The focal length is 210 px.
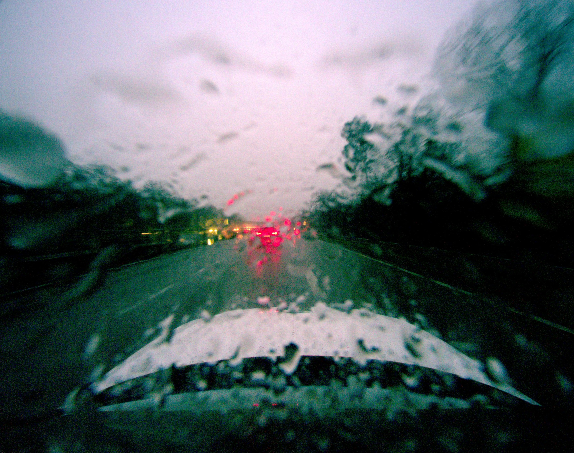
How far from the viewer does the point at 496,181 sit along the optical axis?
18.3 ft

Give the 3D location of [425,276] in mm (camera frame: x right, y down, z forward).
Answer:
(4064, 1522, 6493)

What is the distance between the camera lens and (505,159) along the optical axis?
5465 mm

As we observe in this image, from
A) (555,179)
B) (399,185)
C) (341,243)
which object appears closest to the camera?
(555,179)

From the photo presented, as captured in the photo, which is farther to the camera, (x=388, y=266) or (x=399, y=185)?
(x=399, y=185)

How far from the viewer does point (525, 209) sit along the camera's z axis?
5.21m

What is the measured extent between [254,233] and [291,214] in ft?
115

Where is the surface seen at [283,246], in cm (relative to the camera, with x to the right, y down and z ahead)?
(-59, 162, 1616)

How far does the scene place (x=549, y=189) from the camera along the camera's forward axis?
511 centimetres

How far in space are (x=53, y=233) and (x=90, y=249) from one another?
4.90 feet

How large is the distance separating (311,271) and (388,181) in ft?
71.5

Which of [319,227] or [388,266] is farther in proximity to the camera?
[319,227]

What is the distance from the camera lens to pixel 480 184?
5.75 meters

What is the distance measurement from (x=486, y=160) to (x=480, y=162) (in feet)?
0.44

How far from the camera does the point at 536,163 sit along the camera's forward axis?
5151 mm

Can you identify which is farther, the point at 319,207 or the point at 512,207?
the point at 319,207

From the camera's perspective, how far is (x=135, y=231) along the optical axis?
12.5 m

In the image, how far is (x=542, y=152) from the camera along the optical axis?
16.8ft

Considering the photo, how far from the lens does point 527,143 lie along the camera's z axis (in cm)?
517

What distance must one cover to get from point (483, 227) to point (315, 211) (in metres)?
44.7

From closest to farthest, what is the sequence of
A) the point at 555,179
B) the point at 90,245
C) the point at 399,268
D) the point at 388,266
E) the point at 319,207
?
the point at 555,179 < the point at 399,268 < the point at 388,266 < the point at 90,245 < the point at 319,207

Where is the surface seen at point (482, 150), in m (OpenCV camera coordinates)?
(5.09, -1.95, 5.70)

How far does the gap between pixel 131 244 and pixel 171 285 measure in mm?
8357
